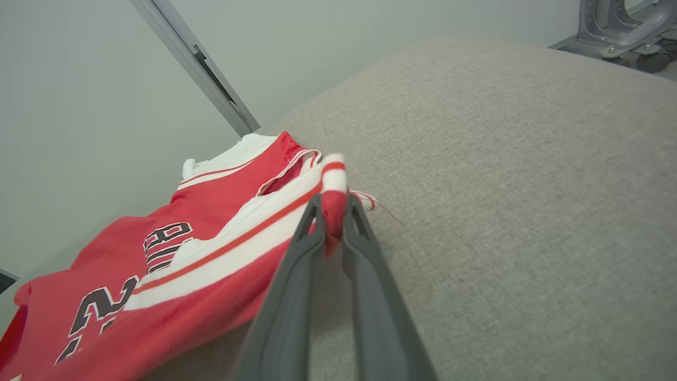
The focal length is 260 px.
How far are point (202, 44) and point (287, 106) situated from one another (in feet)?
0.773

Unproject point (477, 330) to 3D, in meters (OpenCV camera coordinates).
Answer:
(0.065, 0.066, 0.117)

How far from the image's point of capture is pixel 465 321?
0.398 ft

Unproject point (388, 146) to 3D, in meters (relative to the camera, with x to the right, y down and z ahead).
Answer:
(0.045, -0.036, 0.228)

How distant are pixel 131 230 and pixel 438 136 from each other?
325 mm

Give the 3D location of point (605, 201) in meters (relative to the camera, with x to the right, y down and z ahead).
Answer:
(0.141, 0.008, 0.129)

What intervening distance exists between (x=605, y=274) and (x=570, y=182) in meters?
0.056

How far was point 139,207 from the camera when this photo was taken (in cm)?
77.3

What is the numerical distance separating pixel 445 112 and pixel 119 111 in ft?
2.461

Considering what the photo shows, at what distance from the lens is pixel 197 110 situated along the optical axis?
2.159 feet

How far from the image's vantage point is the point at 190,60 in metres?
0.598

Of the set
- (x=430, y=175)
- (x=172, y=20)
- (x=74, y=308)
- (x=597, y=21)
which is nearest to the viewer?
(x=430, y=175)

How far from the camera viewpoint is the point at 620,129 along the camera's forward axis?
0.499ft

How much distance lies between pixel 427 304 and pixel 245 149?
289 millimetres

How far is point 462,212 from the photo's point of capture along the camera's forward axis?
0.158 m

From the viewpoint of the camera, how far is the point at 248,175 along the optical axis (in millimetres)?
274

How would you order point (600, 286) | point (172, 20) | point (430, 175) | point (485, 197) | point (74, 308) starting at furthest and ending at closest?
1. point (172, 20)
2. point (74, 308)
3. point (430, 175)
4. point (485, 197)
5. point (600, 286)

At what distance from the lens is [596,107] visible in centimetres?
17.1

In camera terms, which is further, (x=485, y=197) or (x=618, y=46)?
(x=618, y=46)

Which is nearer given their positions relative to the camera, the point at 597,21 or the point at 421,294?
the point at 421,294

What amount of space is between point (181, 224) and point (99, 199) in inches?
28.99

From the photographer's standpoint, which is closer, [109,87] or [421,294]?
[421,294]

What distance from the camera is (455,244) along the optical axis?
0.148 meters
